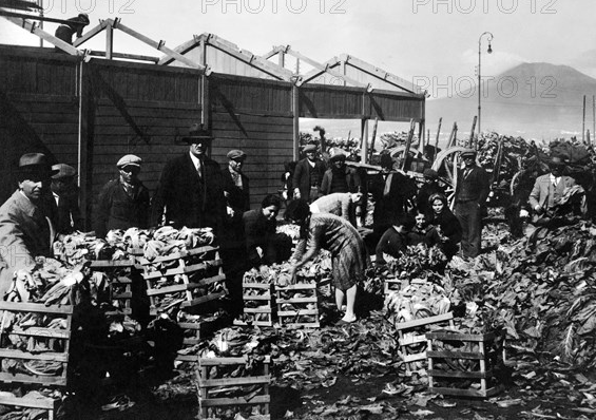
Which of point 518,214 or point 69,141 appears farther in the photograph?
point 518,214

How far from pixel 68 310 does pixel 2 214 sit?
1264 mm

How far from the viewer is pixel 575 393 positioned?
563cm

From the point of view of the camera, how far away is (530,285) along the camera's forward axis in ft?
24.1

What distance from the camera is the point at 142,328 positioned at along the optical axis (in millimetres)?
6635

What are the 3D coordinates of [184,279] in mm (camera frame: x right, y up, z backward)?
(-1242, -754, -6784)

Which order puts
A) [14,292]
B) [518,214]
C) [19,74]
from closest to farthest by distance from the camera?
[14,292]
[19,74]
[518,214]

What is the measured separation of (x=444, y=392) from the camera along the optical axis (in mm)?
5592

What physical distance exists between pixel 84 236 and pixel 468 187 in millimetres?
6713

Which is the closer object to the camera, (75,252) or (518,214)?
(75,252)

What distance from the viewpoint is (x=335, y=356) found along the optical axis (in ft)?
22.6

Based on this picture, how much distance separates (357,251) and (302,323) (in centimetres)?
121

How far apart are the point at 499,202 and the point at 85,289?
15.2 meters

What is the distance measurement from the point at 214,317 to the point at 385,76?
1532 cm

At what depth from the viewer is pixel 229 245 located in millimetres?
8470

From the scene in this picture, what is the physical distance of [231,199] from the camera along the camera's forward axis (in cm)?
931

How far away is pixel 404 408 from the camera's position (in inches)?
211

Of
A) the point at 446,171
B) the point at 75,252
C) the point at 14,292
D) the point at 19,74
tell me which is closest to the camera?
the point at 14,292

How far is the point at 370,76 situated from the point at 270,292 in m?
14.4

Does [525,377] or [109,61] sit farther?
[109,61]

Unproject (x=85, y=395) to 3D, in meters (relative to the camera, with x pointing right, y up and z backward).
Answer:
(-1.85, -1.61, -5.42)

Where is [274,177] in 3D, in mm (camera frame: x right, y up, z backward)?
(-618, 857, -16559)

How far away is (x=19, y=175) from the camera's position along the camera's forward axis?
5.78 metres
